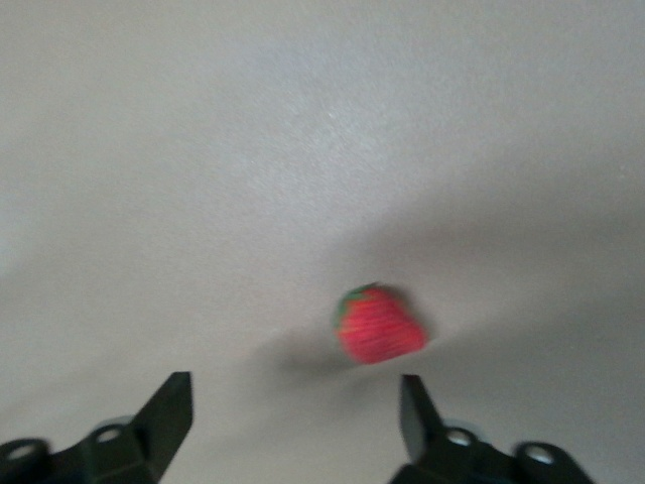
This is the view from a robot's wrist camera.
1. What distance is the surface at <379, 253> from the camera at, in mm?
Around 182 millimetres.
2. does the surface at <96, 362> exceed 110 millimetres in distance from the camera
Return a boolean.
True
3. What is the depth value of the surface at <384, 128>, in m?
Around 0.173 metres.
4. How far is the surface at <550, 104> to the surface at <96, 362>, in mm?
Around 274 millimetres.
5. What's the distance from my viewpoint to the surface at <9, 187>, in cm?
Around 23.1 centimetres.
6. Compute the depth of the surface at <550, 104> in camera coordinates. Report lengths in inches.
Around 6.1 inches.
